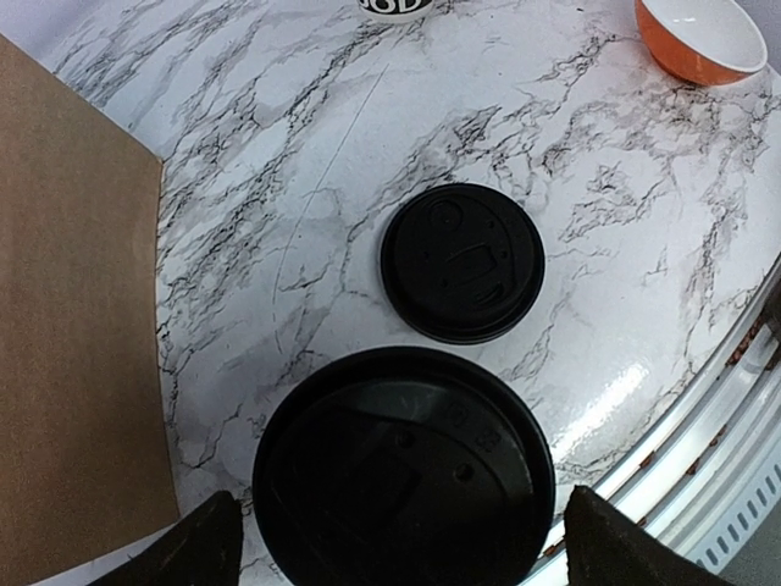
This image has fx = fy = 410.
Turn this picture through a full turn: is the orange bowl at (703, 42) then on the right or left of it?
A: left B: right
B: right

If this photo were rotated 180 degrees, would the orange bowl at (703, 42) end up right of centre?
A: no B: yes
A: no

